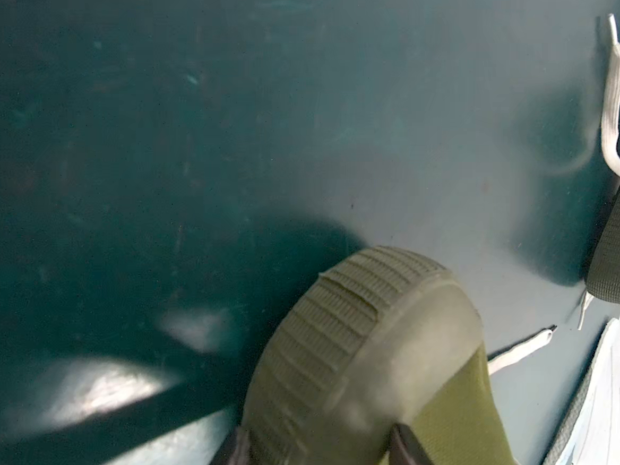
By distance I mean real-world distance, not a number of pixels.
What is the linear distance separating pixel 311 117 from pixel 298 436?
0.07 metres

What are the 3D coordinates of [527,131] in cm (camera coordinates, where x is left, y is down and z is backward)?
(-10.7, -4.6, -17.6)

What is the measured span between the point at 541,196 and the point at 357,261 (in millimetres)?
167

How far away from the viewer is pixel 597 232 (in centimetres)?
30.8

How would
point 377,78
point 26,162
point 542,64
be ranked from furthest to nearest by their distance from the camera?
point 542,64 → point 377,78 → point 26,162

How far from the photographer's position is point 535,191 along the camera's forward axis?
7.91 inches

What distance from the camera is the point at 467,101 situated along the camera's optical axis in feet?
0.45

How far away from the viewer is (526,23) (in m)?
0.15

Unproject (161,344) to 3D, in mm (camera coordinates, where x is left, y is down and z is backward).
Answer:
(35, 25, -85)

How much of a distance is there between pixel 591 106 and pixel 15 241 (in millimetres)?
285

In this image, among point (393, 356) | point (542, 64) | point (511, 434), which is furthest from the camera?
point (511, 434)

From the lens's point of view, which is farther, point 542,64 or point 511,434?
point 511,434

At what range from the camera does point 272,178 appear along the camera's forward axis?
93 mm

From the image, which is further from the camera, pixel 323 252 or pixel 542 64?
pixel 542 64

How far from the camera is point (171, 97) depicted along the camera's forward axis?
74 mm

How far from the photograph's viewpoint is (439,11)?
4.57 inches

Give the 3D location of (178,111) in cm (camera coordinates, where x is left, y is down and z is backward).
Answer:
(2.7, -2.3, -7.5)

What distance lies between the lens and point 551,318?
0.954ft

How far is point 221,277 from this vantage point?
0.296 feet

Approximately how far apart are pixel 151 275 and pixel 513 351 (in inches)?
10.03

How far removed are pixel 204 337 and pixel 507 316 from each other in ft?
0.67
